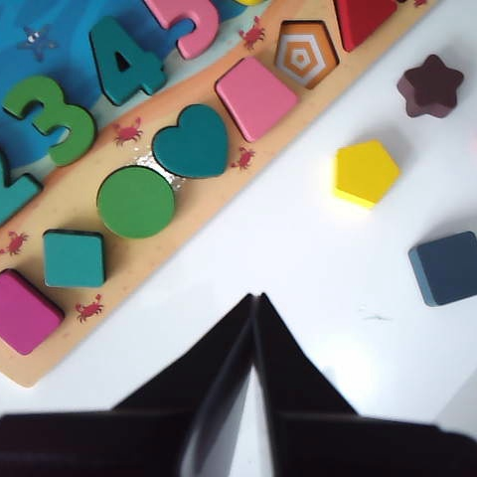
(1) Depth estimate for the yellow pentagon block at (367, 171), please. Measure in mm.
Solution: 254 millimeters.
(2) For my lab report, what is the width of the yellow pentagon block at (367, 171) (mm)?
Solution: 38 millimeters.
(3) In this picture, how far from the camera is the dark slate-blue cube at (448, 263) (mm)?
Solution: 249 millimeters.
